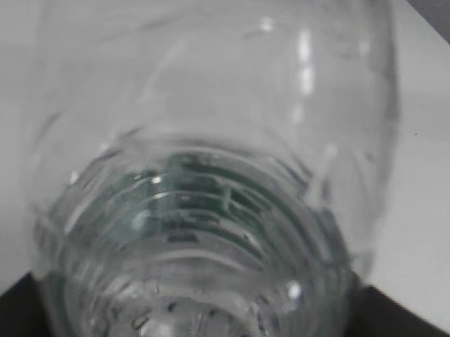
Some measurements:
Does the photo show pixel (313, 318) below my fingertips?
yes
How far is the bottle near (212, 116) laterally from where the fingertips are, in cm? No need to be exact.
right: 2 centimetres
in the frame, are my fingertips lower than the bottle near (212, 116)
yes
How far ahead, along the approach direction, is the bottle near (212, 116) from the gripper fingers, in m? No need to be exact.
0.17 metres
